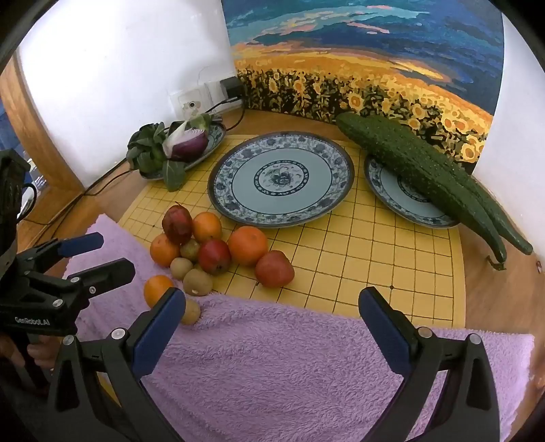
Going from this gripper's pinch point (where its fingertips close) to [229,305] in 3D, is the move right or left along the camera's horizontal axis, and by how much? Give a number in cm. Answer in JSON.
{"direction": "left", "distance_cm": 3.6}

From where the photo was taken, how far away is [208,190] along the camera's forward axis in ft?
0.774

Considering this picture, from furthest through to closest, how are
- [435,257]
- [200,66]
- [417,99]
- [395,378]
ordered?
[200,66] → [417,99] → [435,257] → [395,378]

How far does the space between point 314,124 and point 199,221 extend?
0.274 m

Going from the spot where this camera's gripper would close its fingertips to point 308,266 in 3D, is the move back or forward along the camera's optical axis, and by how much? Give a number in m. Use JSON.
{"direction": "forward", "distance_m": 0.054}

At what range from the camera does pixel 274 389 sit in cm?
11.7

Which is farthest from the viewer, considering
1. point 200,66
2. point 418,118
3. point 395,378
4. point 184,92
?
point 184,92

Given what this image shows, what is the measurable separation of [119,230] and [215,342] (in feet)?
0.738

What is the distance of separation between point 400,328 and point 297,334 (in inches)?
3.66

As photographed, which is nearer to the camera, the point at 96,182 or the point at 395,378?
the point at 395,378

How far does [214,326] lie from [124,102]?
0.490 meters

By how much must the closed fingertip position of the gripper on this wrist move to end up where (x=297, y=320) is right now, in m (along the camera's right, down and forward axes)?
(0.017, 0.034, 0.019)

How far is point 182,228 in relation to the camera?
0.177 m

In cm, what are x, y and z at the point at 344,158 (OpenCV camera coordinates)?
(8.8, -8.5, 23.6)

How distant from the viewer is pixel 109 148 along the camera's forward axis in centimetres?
37.1

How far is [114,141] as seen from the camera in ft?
1.207

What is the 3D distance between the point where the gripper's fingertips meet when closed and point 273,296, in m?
0.047

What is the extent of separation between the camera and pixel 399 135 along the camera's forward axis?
20.2 centimetres

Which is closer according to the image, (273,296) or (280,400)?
(280,400)

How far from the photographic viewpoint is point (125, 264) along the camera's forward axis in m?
0.119

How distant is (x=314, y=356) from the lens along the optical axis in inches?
5.08

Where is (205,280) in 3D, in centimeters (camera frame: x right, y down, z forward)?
(-5.8, 4.5, 16.8)

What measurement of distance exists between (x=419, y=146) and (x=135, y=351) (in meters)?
0.294

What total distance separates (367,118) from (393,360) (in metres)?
0.271

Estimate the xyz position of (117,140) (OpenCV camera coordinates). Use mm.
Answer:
(-379, -213, 370)

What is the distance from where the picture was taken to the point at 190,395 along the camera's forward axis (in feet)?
0.383

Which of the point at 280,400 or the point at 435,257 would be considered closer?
the point at 280,400
